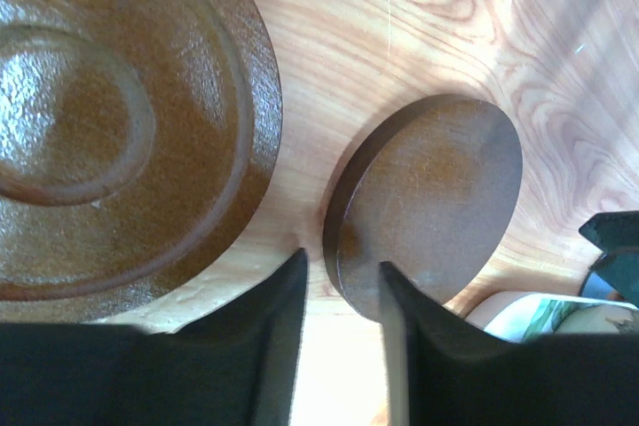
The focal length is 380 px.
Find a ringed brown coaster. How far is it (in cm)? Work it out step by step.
Pixel: (422, 208)
Endpoints: (361, 313), (480, 101)
Span in the image = √((480 − 361)² + (313 − 101)²) = 243 px
Actual span ≈ 10.3 cm
Depth = focal length × actual span / span in the image = 380 × 10.3 / 243 = 16.1 cm
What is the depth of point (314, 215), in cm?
14.7
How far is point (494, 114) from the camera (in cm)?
16.5
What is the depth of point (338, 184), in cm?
14.6
